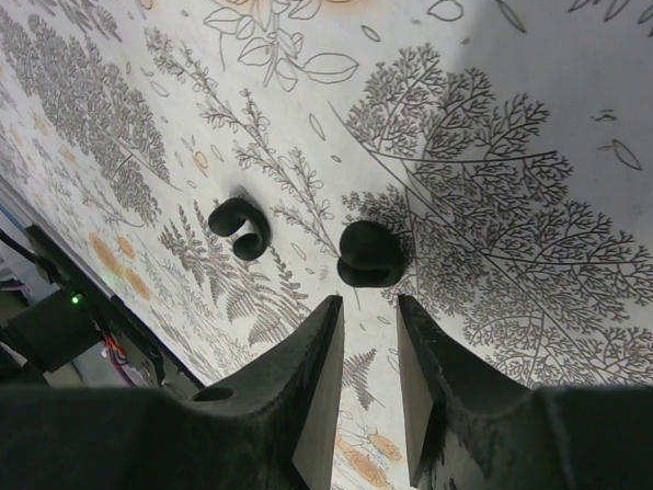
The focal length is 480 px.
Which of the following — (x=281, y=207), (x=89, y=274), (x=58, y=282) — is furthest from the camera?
(x=58, y=282)

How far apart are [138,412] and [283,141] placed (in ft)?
0.452

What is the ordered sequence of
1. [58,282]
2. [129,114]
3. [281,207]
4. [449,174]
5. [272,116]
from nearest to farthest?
[449,174]
[272,116]
[281,207]
[129,114]
[58,282]

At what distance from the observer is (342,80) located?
0.132 m

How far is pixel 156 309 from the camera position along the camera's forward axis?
14.61 inches

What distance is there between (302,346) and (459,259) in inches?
2.35

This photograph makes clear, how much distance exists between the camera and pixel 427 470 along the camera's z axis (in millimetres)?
82

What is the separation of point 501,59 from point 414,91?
25 millimetres

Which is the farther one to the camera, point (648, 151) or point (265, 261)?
point (265, 261)

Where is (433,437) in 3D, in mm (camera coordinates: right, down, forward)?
(17, 30, 73)

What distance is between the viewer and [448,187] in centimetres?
12.6

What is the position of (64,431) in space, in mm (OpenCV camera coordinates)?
(-18, 13, 34)

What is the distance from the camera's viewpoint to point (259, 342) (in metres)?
0.271

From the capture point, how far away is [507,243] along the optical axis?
122mm

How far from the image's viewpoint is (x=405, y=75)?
0.117 metres

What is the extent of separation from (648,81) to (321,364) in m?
0.083

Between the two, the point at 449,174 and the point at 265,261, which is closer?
the point at 449,174

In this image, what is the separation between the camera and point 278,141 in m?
0.165

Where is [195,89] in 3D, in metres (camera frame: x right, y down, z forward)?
(-0.049, -0.059, 0.183)

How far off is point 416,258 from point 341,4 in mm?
75

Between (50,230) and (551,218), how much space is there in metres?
0.475

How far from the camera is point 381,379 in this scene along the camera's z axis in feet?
0.663
